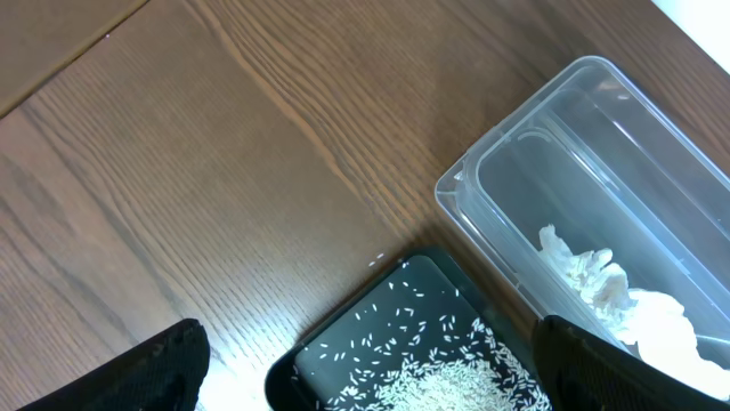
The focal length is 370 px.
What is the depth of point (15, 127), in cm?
36.7
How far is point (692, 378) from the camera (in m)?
0.304
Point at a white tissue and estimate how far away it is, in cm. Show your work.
Position in the image: (640, 313)
Opposite edges: (616, 336), (653, 292)
Span in the image = sqrt((653 - 616)^2 + (336 - 292)^2) = 57 px
Real span: about 4.8 cm
Distance from the camera = focal length * real span / span in the image = 370 * 4.8 / 57 = 31.2 cm
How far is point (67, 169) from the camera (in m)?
0.361
